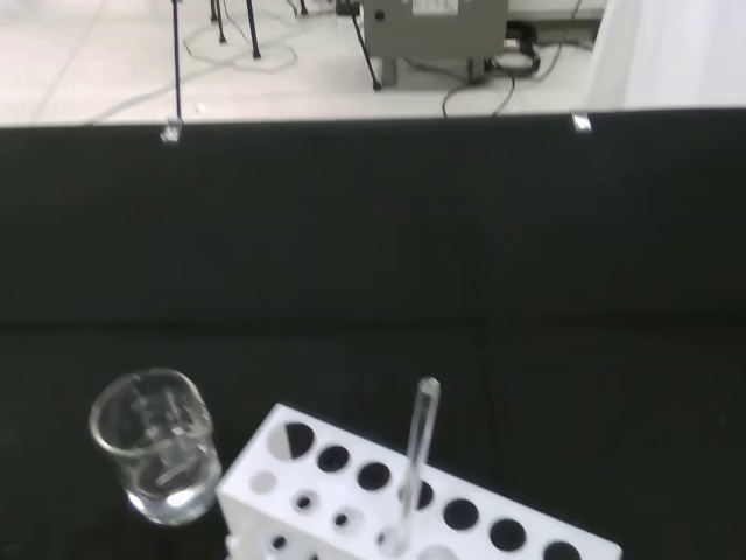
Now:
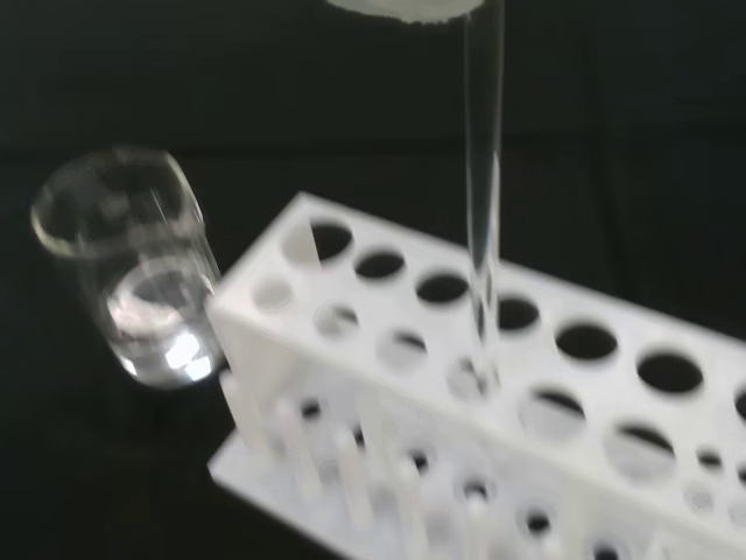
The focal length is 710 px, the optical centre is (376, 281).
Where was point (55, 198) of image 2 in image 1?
[102, 405]
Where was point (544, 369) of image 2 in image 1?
[435, 535]
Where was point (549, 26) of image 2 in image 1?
[447, 218]
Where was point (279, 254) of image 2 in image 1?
[265, 450]
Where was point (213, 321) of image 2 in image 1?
[220, 498]
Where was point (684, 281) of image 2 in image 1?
[536, 439]
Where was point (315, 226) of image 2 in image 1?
[288, 424]
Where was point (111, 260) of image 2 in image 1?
[147, 454]
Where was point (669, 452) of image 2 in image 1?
out of view
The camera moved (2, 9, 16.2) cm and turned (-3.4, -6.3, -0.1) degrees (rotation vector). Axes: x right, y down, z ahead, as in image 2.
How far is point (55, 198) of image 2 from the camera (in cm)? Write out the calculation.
In image 1: (102, 405)
Lens distortion: small
Corrected for the turn = (102, 405) rotated by (3.4, 6.3, 0.1) degrees = (190, 358)
Shift in y = 358 - 198 = 160 px
Pixels from centre = 358 - 281 = 77 px
Depth = (focal length × move down - pixels from centre × move ahead) / shift = (710 × 9 - 77 × 16.2) / 160 = (6390 - 1247.4) / 160 = 5142.6 / 160 = 32.1 cm
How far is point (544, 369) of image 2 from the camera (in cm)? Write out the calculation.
In image 1: (435, 535)
Lens distortion: small
Corrected for the turn = (435, 535) rotated by (3.4, 6.3, 0.1) degrees = (512, 492)
Shift in y = 492 - 369 = 123 px
Pixels from centre = 492 - 281 = 211 px
Depth = (focal length × move down - pixels from centre × move ahead) / shift = (710 × 9 - 211 × 16.2) / 123 = (6390 - 3418.2) / 123 = 2971.8 / 123 = 24.2 cm
